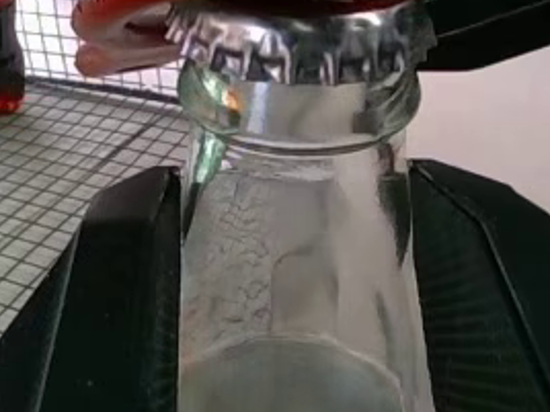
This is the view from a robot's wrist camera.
> In this picture, how far from the camera is the spot at pixel 232,228? Tell me briefly.
103 millimeters from the camera.
> Estimate how far from the lens the spot at pixel 249,331 is. Tell me briefly.
Depth: 108 millimeters.
> How much depth separates the spot at pixel 136,310 from the spot at pixel 284,316? Tell me briefly.
Close to 32 millimeters.
> Identify the one closer to the camera: the spot at pixel 107,199 or the spot at pixel 52,156. Tell me briefly.
The spot at pixel 107,199, by the look of it.
> Guess how far the spot at pixel 241,201 is from the lens. Tell me briefly.
100 millimeters from the camera.
> Distance of the spot at pixel 52,156 relative to the spot at pixel 249,331? Tell me briefly.
I'd say 319 millimeters.
